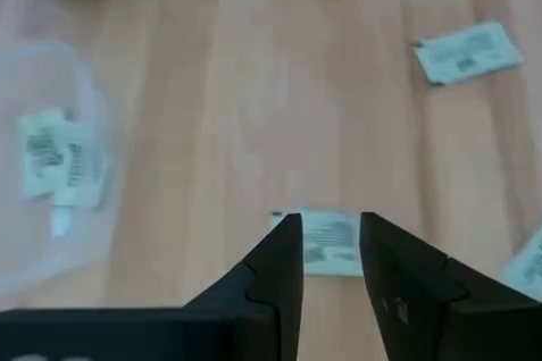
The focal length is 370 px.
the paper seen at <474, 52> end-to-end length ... 61 millimeters
